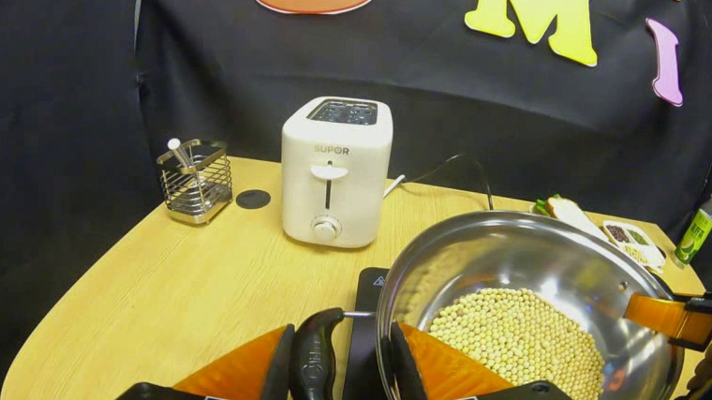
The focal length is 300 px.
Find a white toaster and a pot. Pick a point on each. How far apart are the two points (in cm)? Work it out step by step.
White toaster: pixel (338, 131), depth ~ 29.4 cm
Pot: pixel (492, 248), depth ~ 24.0 cm
Gap across the image ~ 18.7 cm
Depth gap = 29.4 - 24.0 = 5.4 cm
Distance = sqrt(gap across the image**2 + depth gap**2) = sqrt(18.7**2 + 5.4**2) = 19.5 cm
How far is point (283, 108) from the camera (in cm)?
61.3
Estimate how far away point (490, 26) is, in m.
0.494
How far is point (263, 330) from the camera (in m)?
0.246
